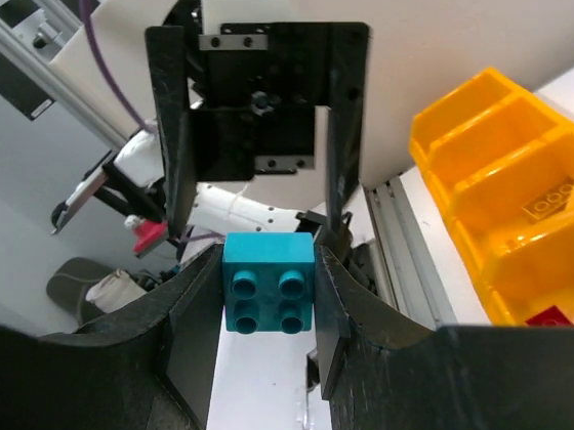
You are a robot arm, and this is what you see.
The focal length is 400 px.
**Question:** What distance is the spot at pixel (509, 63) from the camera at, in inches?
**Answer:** 26.7 in.

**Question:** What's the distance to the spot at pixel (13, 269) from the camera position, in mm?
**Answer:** 2474 mm.

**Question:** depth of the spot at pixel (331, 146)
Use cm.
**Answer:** 22.0 cm.

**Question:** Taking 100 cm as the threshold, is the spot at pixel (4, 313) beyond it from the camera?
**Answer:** Yes.

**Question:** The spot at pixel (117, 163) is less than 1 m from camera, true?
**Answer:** Yes.

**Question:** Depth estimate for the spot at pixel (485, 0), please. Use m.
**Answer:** 0.629 m.

